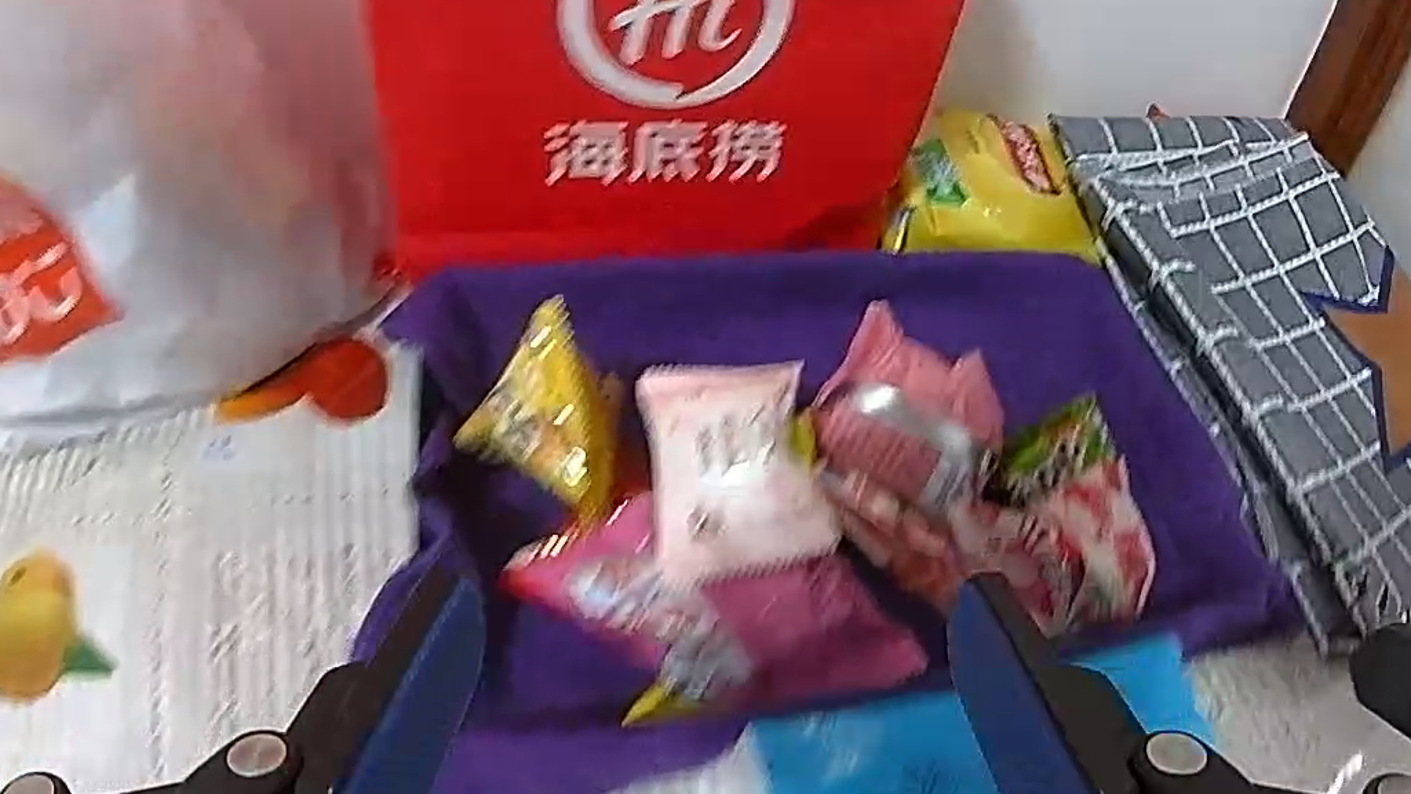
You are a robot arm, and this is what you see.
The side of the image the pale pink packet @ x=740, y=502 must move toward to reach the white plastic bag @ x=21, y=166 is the left.
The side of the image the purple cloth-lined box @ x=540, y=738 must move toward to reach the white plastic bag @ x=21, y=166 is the left.
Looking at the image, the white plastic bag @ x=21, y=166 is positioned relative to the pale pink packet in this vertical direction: up.
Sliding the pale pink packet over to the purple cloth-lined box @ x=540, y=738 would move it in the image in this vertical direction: down.
